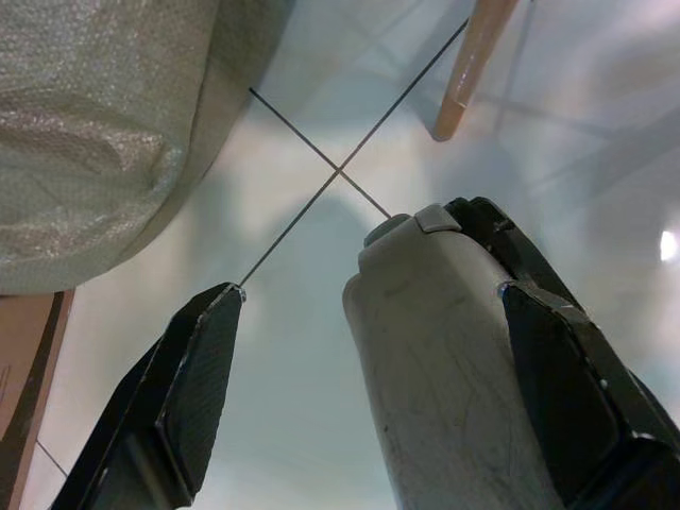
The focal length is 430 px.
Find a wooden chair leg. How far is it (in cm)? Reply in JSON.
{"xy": [487, 21], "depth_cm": 29.3}
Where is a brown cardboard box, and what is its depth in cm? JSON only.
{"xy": [32, 319], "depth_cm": 54.4}
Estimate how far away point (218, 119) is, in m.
0.44
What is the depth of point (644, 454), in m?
0.07
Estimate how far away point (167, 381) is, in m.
0.07
